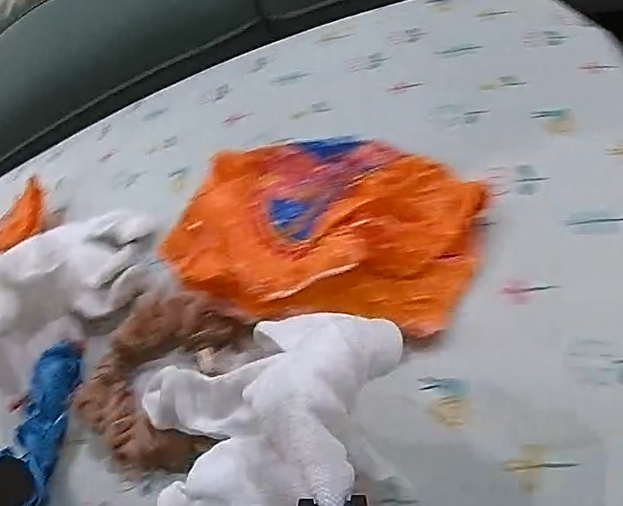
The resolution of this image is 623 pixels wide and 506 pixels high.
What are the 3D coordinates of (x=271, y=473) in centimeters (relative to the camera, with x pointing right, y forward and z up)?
(-1.0, 13.3, -5.5)

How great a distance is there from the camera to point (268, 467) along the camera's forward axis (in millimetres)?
134

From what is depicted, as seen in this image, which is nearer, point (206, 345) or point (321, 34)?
point (206, 345)

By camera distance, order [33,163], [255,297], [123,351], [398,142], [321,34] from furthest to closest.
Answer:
[33,163] → [321,34] → [398,142] → [123,351] → [255,297]

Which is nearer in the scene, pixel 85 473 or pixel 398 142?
pixel 85 473

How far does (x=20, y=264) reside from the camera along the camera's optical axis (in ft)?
0.81

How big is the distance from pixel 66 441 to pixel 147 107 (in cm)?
23.6

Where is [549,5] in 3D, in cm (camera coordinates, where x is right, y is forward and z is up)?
(13.3, 28.7, 15.1)

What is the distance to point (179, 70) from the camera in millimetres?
740

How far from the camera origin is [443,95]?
265 millimetres

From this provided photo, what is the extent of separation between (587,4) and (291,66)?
564mm

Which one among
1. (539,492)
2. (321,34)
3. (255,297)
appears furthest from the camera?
(321,34)

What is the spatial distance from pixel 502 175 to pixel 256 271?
0.11m

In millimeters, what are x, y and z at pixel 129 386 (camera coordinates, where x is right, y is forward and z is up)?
(-78, 226, -54)

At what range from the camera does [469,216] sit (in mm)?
204

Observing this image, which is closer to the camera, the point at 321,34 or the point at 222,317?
the point at 222,317

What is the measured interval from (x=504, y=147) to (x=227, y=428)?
0.16 m

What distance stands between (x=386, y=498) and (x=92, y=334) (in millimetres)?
170

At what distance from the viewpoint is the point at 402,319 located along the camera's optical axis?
18.9cm

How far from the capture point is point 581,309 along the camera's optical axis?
0.17 metres

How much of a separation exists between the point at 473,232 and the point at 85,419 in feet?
0.59

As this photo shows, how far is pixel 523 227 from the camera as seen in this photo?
20.3cm

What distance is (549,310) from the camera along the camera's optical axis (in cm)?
17.9
